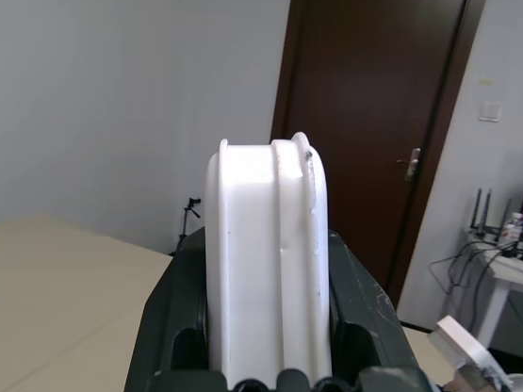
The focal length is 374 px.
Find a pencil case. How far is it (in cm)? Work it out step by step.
Location: (268, 268)
Edges: (206, 262), (327, 258)
Size in pixels = √((327 - 206)² + (262 - 258)²) = 121 px
Physical size ≈ 2.7 cm
Distance = focal length · physical size / size in pixels = 374 · 2.7 / 121 = 8.3 cm
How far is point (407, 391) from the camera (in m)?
0.062
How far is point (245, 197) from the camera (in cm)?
8.5
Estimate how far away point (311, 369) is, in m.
0.080
